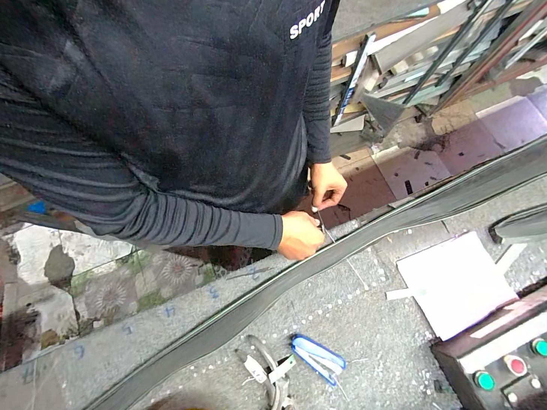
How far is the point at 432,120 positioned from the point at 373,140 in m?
0.454

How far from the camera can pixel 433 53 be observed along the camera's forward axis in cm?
90.7

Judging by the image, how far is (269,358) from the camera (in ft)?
1.655

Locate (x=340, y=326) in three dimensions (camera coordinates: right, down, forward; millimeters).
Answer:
(144, 262, 532)

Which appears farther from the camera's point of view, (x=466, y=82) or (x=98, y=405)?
(x=466, y=82)

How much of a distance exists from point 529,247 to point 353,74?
0.677 m

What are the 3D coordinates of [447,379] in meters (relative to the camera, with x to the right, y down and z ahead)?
(0.350, 0.350, 0.496)

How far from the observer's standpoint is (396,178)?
1582 mm

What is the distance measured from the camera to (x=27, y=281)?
4.828ft

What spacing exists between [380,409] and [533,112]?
1980 mm

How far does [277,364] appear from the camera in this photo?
0.500 metres

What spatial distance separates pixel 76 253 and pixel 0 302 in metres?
0.431

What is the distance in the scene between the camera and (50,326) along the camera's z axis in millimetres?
1386

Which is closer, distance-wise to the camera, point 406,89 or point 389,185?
point 406,89

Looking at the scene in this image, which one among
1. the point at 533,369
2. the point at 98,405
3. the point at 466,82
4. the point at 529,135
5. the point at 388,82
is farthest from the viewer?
the point at 529,135

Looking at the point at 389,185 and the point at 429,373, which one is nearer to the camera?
the point at 429,373

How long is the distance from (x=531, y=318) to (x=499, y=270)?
0.114 metres

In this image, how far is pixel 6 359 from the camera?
126.2 centimetres

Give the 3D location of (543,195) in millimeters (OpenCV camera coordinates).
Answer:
(631, -23, 576)

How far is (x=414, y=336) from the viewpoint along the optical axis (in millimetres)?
522

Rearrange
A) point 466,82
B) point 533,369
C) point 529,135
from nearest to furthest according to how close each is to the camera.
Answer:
point 533,369 < point 466,82 < point 529,135

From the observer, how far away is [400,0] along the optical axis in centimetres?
58.7

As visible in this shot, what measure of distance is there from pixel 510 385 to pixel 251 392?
0.458 meters
